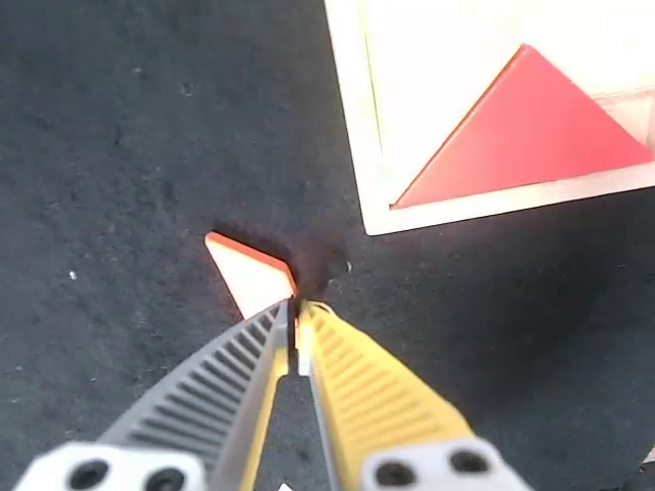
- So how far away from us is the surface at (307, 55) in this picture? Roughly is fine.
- Approximately 15 centimeters.
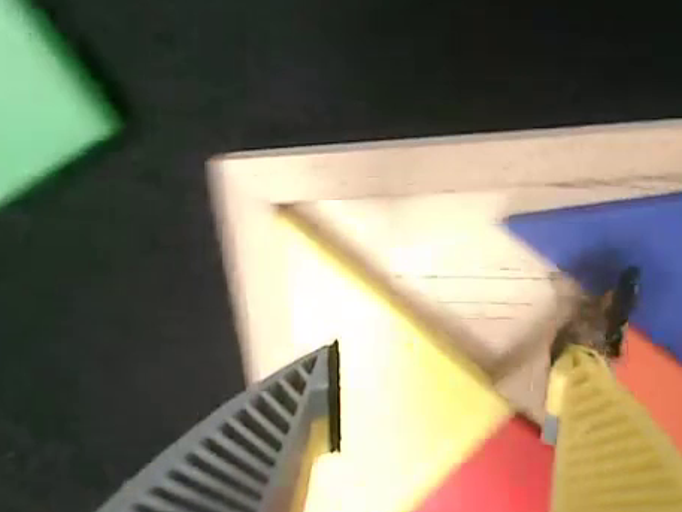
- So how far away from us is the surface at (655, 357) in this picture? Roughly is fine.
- Approximately 14 centimeters.
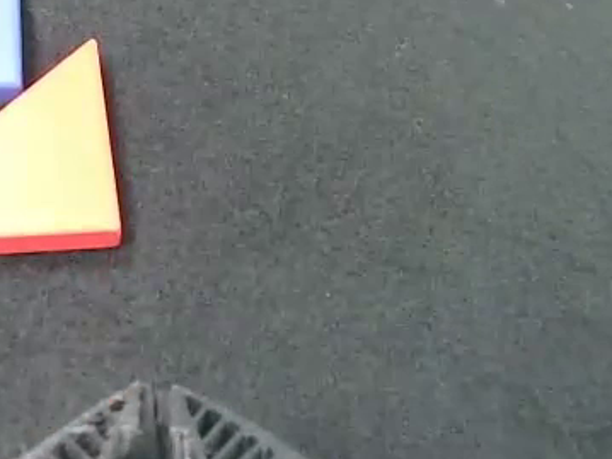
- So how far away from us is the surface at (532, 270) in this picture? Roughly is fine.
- Approximately 22 centimeters.
